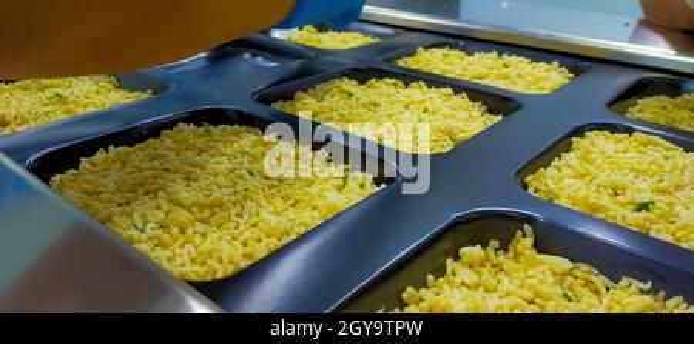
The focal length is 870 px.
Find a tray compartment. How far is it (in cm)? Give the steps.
Position in the image: (156, 127)
Edges: (26, 164), (394, 167)
Size in pixels = sqrt((394 - 26)^2 + (167 - 164)^2) = 368 px
Physical size: about 18.4 cm
Depth = focal length * physical size / size in pixels = 870 * 18.4 / 368 = 43.5 cm
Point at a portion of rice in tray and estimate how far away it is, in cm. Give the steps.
Position in the image: (208, 196)
Edges: (51, 184), (375, 190)
Size in pixels = sqrt((375 - 51)^2 + (190 - 184)^2) = 324 px
Physical size: about 14.8 cm
Depth = focal length * physical size / size in pixels = 870 * 14.8 / 324 = 39.7 cm
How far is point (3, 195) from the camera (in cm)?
34.7
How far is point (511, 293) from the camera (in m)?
0.34
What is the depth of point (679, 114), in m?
0.48
